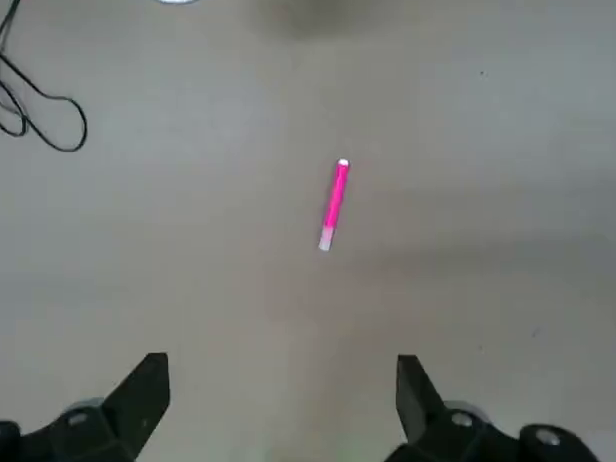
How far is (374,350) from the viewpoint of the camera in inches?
23.90

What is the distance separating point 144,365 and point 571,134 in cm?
61.9

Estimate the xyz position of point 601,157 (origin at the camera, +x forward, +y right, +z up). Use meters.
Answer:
(0.546, 0.415, 0.104)

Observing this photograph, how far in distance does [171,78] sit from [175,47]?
0.041 metres

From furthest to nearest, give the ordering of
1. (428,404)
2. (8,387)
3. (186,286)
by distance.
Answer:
1. (8,387)
2. (186,286)
3. (428,404)

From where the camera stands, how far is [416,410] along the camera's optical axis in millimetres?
111

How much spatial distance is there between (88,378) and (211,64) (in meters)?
0.533

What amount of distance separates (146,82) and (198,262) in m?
0.267

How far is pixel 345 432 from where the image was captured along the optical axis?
2.083 ft

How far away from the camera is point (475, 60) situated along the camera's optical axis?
526mm

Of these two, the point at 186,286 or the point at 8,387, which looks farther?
the point at 8,387

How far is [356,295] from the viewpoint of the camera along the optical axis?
1.938 feet

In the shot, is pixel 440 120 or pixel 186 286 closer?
pixel 440 120

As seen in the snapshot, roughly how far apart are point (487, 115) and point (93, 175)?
0.572 m

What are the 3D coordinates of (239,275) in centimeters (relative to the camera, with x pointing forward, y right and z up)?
(58.9, -10.4, -6.8)

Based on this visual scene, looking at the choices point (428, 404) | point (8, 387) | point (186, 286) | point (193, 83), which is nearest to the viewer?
point (428, 404)

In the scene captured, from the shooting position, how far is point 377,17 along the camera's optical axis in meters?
0.519

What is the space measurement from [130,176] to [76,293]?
0.685 feet

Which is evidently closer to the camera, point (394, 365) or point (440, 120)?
point (440, 120)

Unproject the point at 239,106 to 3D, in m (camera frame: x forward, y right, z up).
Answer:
(0.545, -0.096, 0.175)

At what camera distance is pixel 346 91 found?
53.7 cm

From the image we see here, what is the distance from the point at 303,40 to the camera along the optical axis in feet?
1.727

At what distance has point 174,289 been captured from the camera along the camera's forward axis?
59.6cm
